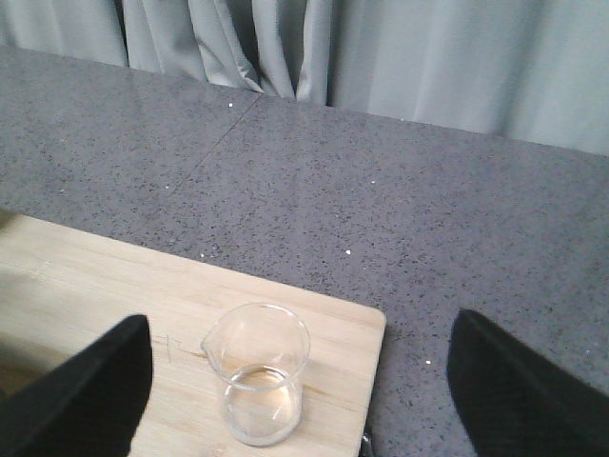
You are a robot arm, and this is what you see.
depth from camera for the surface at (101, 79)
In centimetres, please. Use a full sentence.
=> The surface at (101, 79) appears at a camera distance of 61.9 centimetres.
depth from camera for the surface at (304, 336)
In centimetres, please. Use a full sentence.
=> The surface at (304, 336) appears at a camera distance of 23.2 centimetres.
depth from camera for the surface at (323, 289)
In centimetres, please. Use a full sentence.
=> The surface at (323, 289) appears at a camera distance of 35.5 centimetres.
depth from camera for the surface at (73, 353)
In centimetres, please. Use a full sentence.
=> The surface at (73, 353) appears at a camera distance of 28.1 centimetres.
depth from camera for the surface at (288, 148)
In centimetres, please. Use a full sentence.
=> The surface at (288, 148) appears at a camera distance of 51.3 centimetres.
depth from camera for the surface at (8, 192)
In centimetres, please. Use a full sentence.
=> The surface at (8, 192) appears at a camera distance of 42.5 centimetres.
